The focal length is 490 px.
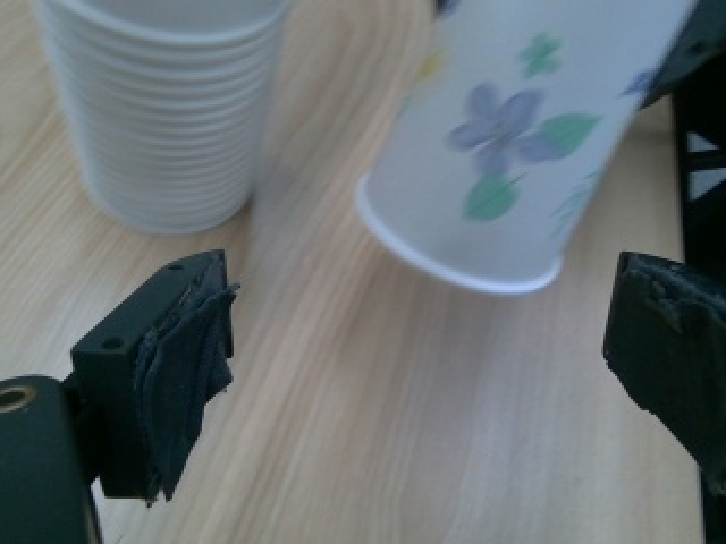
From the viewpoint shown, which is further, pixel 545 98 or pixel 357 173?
pixel 357 173

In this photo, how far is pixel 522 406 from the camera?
8.46 inches

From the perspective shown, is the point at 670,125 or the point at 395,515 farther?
the point at 670,125

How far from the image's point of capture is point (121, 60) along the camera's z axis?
0.437 ft

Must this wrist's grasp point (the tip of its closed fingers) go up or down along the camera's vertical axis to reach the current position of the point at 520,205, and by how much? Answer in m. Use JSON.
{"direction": "up", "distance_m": 0.025}

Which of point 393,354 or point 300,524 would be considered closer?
point 300,524

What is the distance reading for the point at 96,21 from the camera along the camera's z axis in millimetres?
125

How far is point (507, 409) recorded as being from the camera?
0.696 ft

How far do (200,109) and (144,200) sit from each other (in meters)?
0.053

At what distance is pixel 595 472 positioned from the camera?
0.690ft

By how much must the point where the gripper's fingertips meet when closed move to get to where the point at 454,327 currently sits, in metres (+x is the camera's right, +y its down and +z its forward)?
(0.031, 0.018, 0.112)

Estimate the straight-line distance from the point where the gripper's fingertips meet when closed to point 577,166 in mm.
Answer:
58

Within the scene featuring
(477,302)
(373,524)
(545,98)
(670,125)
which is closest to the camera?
(545,98)

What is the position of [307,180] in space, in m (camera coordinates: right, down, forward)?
(-0.027, -0.045, 0.241)

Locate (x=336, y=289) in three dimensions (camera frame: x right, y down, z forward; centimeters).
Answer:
(-1.1, 0.7, 21.6)

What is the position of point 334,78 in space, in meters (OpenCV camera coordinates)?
(-0.016, -0.111, 0.282)

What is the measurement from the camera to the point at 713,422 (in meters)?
0.059

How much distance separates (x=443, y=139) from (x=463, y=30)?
2.7 centimetres

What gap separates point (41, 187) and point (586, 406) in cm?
25.3

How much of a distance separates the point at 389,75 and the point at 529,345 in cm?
17.9

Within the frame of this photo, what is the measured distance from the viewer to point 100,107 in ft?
0.492

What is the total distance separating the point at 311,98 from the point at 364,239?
9.1 cm

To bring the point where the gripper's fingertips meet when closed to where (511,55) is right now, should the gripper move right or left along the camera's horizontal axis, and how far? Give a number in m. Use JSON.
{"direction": "right", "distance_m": 0.024}

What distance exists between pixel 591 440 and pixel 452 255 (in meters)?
0.134

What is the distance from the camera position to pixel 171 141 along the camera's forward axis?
16.0cm

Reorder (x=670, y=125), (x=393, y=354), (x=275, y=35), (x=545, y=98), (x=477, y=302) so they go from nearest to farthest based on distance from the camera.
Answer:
1. (x=545, y=98)
2. (x=275, y=35)
3. (x=393, y=354)
4. (x=477, y=302)
5. (x=670, y=125)

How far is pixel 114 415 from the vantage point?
6.1 cm
